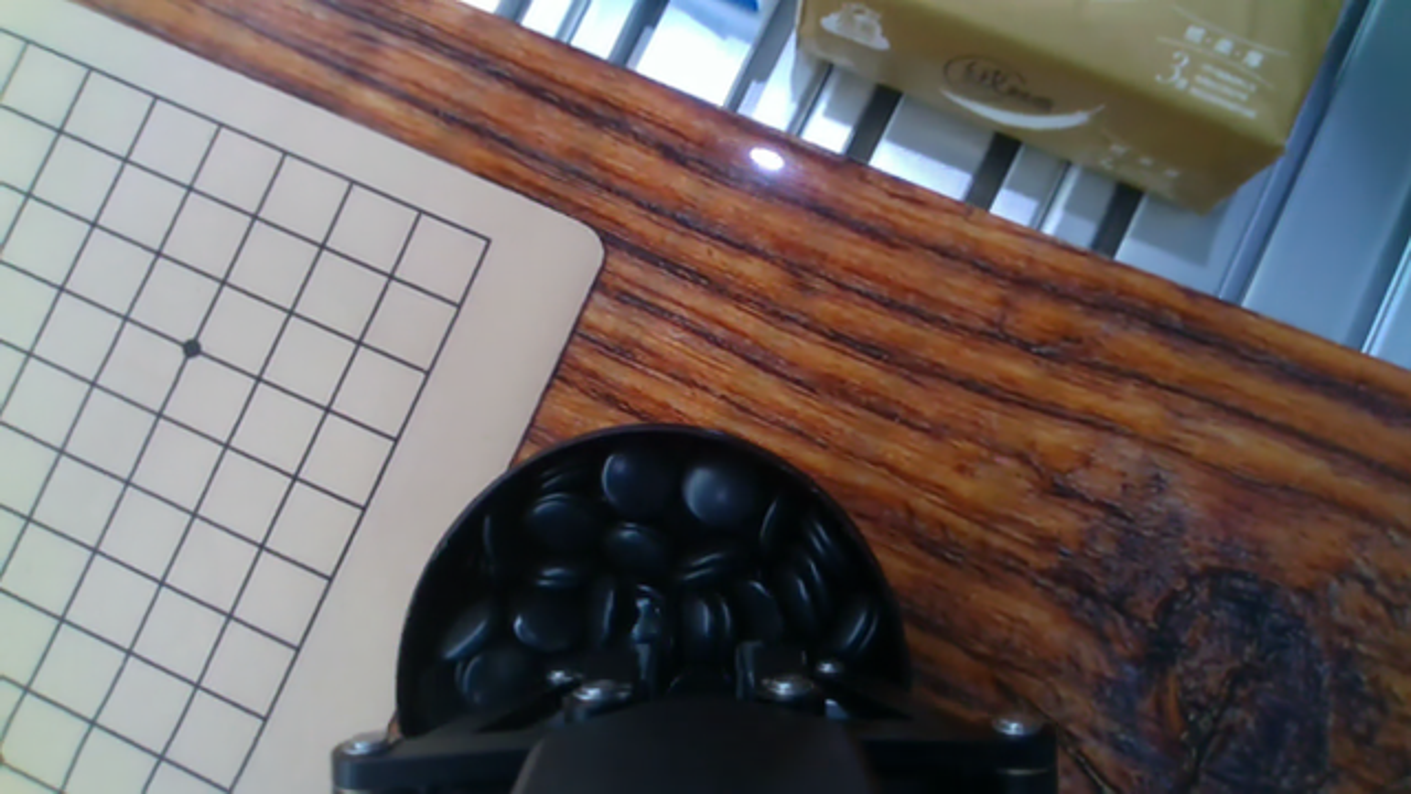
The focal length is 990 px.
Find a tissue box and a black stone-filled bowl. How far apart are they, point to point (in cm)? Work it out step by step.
Tissue box: pixel (1149, 87), depth: about 25.3 cm
Black stone-filled bowl: pixel (653, 539), depth: about 25.9 cm
Gap in the image plane: about 17.1 cm
Depth gap = 25.9 - 25.3 = 0.6 cm
Distance = sqrt(gap in the image plane^2 + depth gap^2) = sqrt(17.1^2 + 0.6^2) = 17.1 cm
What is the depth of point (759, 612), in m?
0.26
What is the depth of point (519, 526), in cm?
25.8
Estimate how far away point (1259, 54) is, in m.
0.25
